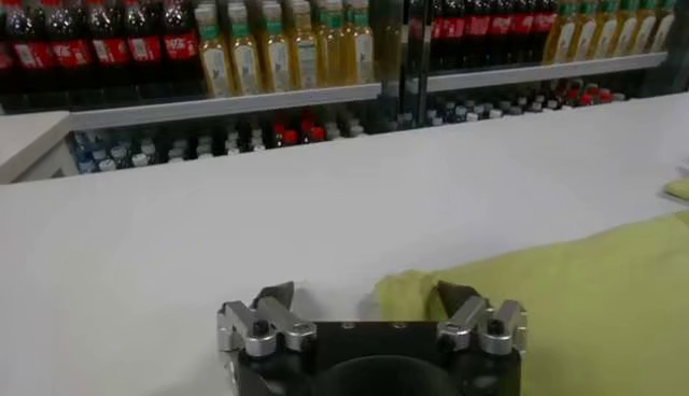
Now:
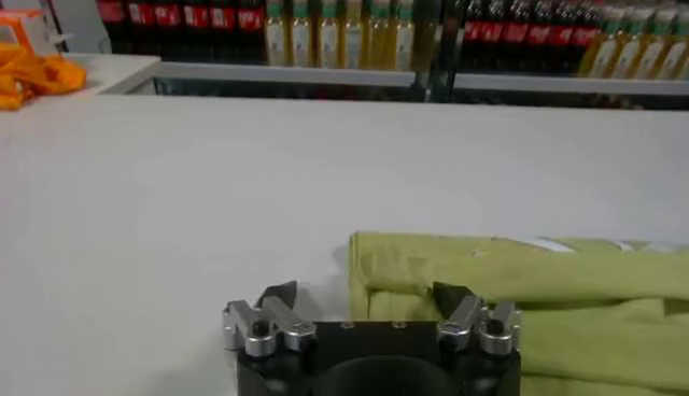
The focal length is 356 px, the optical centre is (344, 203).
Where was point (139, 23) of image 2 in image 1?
[34, 67]
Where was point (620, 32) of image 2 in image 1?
[575, 14]
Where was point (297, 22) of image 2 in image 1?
[239, 42]
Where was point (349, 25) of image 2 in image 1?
[300, 39]
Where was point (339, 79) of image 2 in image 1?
[298, 101]
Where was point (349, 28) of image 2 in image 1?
[300, 42]
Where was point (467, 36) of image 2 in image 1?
[432, 35]
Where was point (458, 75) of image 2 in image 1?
[429, 79]
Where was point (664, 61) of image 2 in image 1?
[620, 38]
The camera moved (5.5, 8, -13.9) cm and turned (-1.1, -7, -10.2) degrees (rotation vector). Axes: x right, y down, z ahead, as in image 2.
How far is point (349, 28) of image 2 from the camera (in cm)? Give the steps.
Match in image 1: (300, 42)
Lens distortion: small
Corrected for the turn = (300, 42) rotated by (1.1, 7, 10.2) degrees = (373, 33)
Shift in x = 373 - 349 = 24 px
Pixels from centre = 373 - 344 = 29 px
Depth = (focal length × move right - pixels from centre × move ahead) / shift = (356 × 5.5 - 29 × (-13.9)) / 24 = (1958 - (-403.1)) / 24 = 2361.1 / 24 = 98.4 cm
